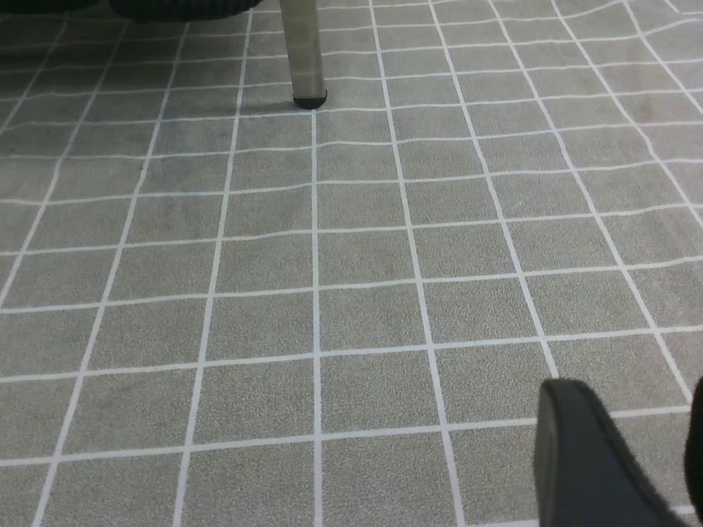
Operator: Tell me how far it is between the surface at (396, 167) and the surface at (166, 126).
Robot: about 160 millimetres
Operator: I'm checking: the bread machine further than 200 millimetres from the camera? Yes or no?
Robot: not in view
